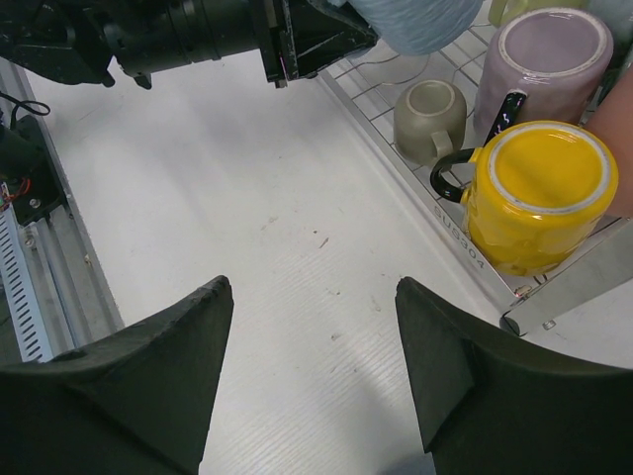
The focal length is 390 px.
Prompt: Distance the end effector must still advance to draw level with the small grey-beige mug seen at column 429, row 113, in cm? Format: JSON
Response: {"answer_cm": 20.6}

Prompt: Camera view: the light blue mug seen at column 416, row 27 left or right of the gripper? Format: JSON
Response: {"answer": "right"}

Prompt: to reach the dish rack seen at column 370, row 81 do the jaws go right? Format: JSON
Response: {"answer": true}

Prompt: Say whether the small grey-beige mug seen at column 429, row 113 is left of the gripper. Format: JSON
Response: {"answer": false}

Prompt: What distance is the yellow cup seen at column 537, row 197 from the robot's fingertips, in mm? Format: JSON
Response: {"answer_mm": 168}

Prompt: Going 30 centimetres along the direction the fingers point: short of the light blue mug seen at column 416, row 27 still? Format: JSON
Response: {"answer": false}

